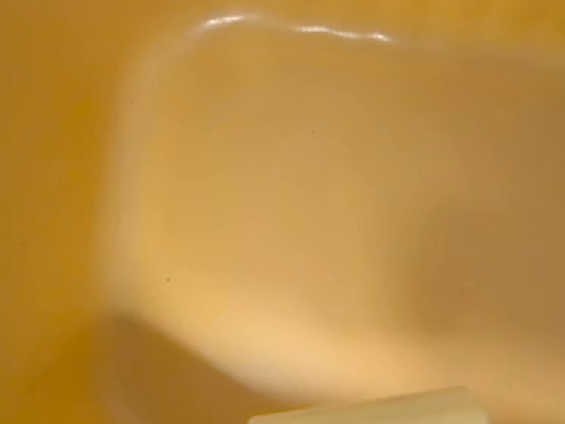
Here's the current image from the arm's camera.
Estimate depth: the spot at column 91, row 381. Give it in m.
0.161
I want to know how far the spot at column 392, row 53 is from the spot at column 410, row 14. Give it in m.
0.011
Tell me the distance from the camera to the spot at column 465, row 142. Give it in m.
0.147
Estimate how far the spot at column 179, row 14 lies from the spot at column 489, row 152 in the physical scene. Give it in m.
0.097
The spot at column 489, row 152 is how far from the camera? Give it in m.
0.145
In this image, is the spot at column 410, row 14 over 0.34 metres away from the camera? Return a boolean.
false
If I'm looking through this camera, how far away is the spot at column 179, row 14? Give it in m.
0.163
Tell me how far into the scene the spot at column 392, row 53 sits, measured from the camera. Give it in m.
0.153
